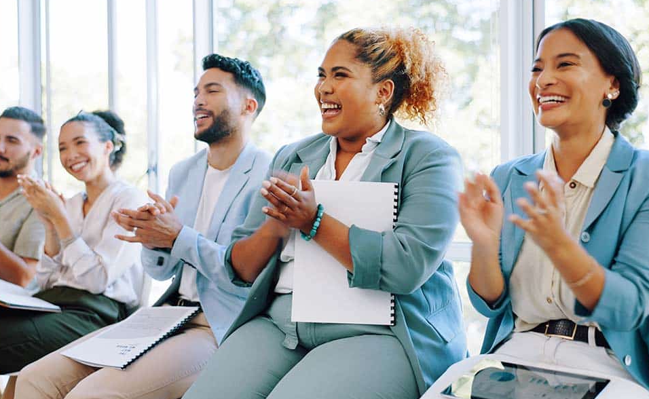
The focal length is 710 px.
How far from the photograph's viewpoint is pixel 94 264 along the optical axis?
2650 mm

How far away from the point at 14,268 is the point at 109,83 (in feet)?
4.35

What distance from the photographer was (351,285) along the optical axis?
5.66ft

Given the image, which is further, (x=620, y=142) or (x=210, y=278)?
(x=210, y=278)

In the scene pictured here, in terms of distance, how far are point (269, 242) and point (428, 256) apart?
45 cm

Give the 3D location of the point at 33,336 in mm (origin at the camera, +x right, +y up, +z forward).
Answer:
(-1059, -498, 2578)

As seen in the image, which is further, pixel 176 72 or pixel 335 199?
pixel 176 72

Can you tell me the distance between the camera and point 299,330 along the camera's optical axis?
5.99 feet

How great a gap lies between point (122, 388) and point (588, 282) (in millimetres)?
1328

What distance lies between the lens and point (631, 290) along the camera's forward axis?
1.42 m

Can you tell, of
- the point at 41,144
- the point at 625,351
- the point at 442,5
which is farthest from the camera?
the point at 41,144

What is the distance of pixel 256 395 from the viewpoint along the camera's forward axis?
5.72ft

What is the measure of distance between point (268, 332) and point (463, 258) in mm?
1096

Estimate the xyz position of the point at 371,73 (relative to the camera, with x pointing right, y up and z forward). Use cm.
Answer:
(13, 35, 199)

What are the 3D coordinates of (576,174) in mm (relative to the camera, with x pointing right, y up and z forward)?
(589, 58, 1670)

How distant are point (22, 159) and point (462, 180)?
240 cm

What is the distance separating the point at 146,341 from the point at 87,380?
0.66 ft

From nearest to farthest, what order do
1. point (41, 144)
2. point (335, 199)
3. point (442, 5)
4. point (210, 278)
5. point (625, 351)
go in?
point (625, 351) < point (335, 199) < point (210, 278) < point (442, 5) < point (41, 144)

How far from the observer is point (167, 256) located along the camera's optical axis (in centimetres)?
245

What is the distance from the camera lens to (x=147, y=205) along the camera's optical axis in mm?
2238

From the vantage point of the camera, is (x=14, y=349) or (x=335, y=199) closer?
(x=335, y=199)

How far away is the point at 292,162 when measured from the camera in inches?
82.7

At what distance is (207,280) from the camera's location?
2382 millimetres
